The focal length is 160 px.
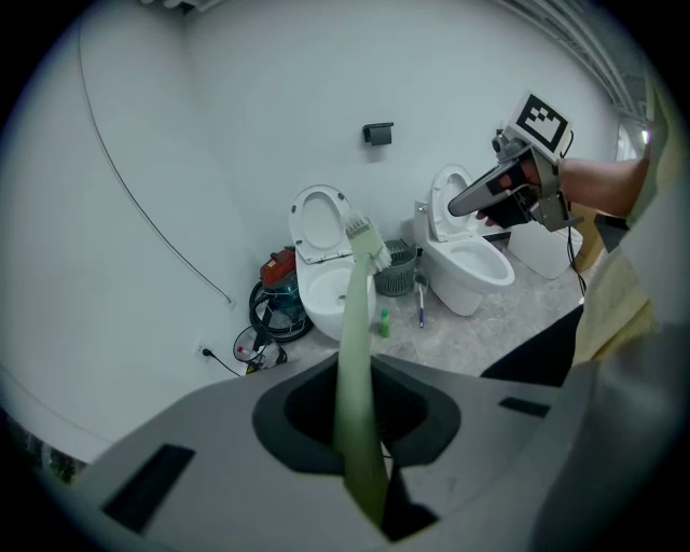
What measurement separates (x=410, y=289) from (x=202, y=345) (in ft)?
4.378

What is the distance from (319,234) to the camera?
0.917m

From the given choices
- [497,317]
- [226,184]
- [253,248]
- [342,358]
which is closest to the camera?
[342,358]

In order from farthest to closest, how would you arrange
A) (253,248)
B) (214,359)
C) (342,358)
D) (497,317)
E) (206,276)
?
(253,248) → (497,317) → (206,276) → (214,359) → (342,358)

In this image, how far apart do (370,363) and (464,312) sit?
3.648 ft

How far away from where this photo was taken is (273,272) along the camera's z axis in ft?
3.400

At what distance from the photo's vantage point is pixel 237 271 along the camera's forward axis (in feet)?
3.393

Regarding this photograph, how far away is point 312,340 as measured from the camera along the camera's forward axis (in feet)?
3.436

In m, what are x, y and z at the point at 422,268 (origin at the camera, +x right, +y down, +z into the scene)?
(0.607, -0.052, 1.263)

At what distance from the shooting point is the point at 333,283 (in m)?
1.015

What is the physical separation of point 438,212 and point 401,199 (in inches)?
15.51

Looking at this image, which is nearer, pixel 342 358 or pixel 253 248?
pixel 342 358

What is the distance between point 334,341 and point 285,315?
486 mm

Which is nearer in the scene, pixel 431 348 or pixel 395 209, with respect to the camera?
pixel 431 348

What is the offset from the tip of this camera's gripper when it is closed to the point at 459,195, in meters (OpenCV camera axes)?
(0.139, -0.158, 0.067)

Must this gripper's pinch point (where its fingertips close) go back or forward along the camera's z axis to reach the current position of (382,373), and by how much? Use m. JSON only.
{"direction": "back", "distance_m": 0.031}

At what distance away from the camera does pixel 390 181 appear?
107.1 cm

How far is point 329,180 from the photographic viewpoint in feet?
3.428

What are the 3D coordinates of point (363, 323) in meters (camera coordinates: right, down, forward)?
(0.011, 0.032, 0.105)

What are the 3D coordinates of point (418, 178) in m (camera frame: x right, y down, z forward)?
(0.534, -0.730, 1.062)

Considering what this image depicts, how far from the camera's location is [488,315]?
34.44 inches

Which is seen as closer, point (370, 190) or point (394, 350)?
point (394, 350)

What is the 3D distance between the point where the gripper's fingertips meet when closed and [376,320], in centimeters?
100.7

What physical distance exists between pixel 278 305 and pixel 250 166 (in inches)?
42.37

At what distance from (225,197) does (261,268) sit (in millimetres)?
610

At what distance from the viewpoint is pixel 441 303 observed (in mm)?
1050

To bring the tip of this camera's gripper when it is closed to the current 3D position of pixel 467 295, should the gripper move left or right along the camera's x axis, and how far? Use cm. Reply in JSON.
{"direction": "right", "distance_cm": 69.6}
